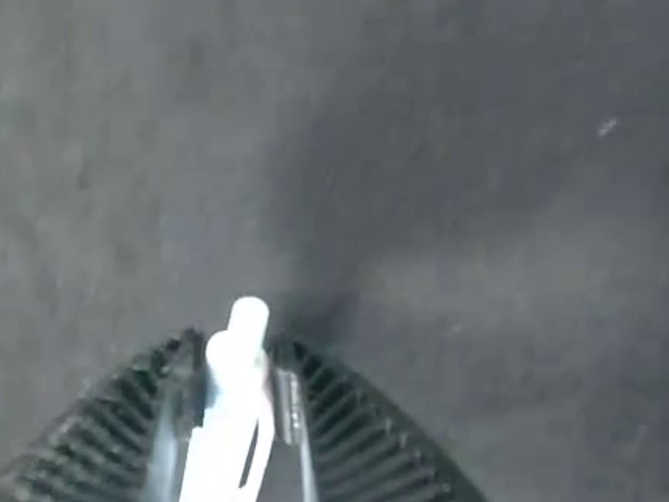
camera-to-surface at (x=328, y=212) distance = 13.4 cm
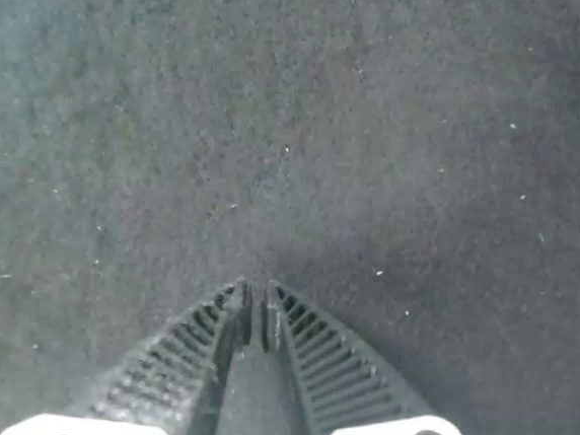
camera-to-surface at (x=561, y=224) distance = 13.7 cm
